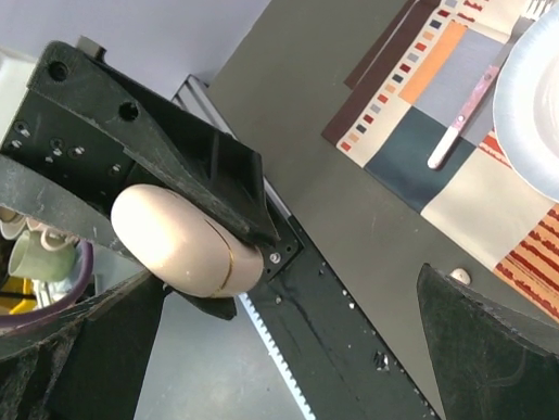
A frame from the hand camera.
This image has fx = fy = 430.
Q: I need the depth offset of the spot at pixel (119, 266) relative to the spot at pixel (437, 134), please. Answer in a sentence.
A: The gap is 30.7 cm.
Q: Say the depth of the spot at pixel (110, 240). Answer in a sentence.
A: Its depth is about 17.4 cm.
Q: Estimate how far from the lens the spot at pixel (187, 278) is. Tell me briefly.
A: Depth: 13.8 cm.
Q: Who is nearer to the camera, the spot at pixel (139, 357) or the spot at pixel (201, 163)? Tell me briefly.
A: Closer: the spot at pixel (139, 357)
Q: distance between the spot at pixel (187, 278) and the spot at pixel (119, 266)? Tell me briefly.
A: 66.6 cm or so.
